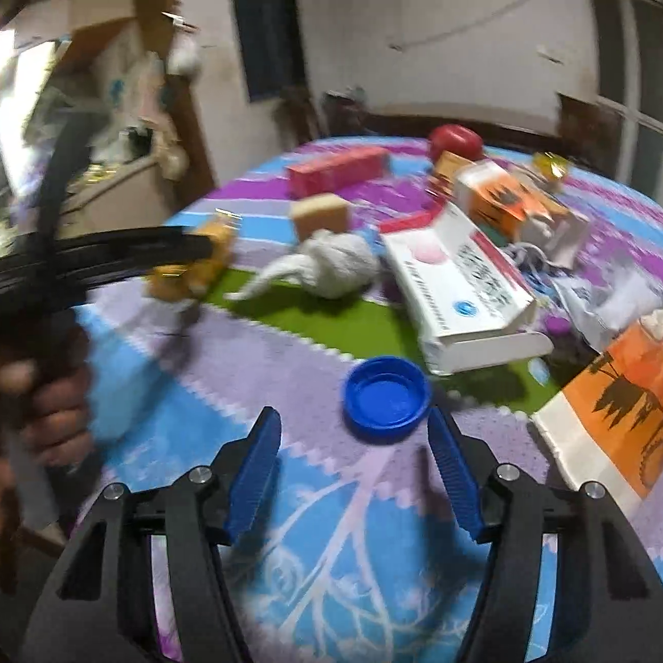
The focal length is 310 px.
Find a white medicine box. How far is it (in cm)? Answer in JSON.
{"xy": [465, 290], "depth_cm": 16.4}
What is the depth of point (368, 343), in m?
0.18
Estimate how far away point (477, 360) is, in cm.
13.3
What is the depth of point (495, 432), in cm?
13.5
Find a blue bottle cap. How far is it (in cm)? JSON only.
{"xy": [386, 401], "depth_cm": 15.4}
